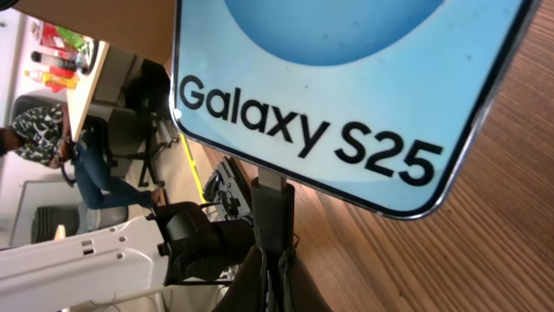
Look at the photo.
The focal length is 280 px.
Query: the depth at the spot at column 90, row 49 (centimeters)?
Result: ~157.1 cm
Query: How far back from the lens is the spot at column 265, row 199 (centimeters)?
Result: ~8.2 cm
Query: the depth at the spot at column 37, row 278 (centimeters)?
Result: ~23.2 cm
Query: what depth is the spot at column 311, row 231 at
(Unit: centimeters)
Result: ~36.9 cm
